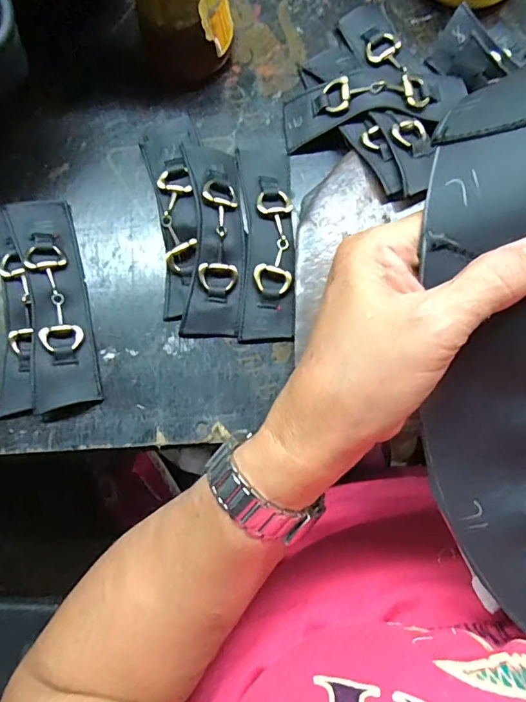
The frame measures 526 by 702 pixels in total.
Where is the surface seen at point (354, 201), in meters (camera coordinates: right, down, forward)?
(0.060, -0.098, 0.312)

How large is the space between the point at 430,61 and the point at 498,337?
0.264 m

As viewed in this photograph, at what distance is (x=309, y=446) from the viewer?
181mm

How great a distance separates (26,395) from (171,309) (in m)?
0.106

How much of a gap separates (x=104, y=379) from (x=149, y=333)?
0.135 ft

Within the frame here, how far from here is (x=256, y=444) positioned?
0.653 ft

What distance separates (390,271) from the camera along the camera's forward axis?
0.183 meters

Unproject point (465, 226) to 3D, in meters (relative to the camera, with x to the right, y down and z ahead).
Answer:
(0.080, -0.049, 0.186)

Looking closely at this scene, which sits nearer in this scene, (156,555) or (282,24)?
(156,555)

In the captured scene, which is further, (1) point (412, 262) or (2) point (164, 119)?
(2) point (164, 119)

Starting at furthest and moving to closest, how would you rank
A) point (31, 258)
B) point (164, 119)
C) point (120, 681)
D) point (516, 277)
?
point (164, 119)
point (31, 258)
point (120, 681)
point (516, 277)

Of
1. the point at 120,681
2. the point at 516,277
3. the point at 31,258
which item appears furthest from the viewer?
the point at 31,258

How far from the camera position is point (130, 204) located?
0.329m

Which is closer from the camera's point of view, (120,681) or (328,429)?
(328,429)

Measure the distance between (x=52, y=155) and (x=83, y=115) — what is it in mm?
37

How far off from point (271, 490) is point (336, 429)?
40mm

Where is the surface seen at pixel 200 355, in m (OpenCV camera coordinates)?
(-0.041, 0.003, 0.312)

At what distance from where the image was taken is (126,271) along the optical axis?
320mm

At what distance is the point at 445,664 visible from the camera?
0.566ft

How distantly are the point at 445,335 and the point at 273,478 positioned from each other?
3.38 inches

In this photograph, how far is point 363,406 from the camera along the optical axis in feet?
0.561

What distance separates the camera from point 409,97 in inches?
12.56

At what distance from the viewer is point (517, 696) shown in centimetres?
16.5
